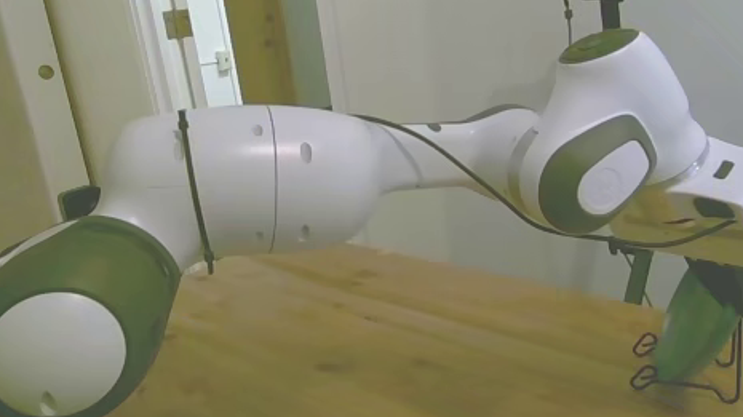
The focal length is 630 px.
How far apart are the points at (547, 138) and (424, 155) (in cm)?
11.6
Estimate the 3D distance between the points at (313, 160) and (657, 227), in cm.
38.7
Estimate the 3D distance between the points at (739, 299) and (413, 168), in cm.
35.7
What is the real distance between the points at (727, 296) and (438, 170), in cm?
33.4
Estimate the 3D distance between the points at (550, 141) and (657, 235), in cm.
21.4
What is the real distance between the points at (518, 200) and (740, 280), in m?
0.256
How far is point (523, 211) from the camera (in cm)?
53.6
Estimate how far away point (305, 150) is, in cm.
41.3
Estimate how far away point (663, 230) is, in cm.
61.7
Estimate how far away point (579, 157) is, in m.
0.484
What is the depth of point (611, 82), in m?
0.498
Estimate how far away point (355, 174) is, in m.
0.429
